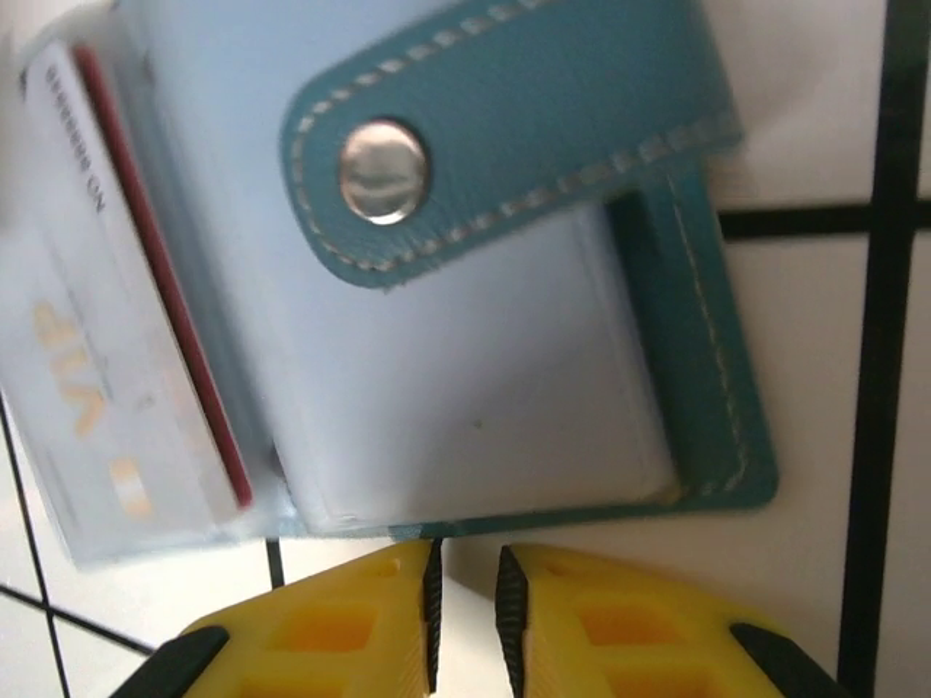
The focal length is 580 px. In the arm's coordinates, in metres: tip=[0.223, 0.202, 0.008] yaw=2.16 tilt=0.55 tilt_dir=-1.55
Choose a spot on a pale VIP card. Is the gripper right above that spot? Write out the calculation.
Pale VIP card: pixel (102, 378)
Where the gripper would land: (479, 564)
Gap right in the picture ≈ -0.069 m
Gap up in the picture ≈ 0.028 m
Picture right, in the arm's axes = (cos(yaw), sin(yaw)) = (cos(2.16), sin(2.16)) = (-0.556, 0.831)
Picture up, in the arm's axes = (-sin(yaw), cos(yaw)) = (-0.831, -0.556)
Move = gap right × picture right + gap up × picture up = -0.069 × (-0.556, 0.831) + 0.028 × (-0.831, -0.556) = (0.015, -0.073) m
New position = tip + move = (0.223, 0.202) + (0.015, -0.073) = (0.238, 0.129) m
Length of the move = √(0.015² + (-0.073)²) = 0.075 m
Lined up (within 0.02 m)? 0.075 ≥ 0.02, so no
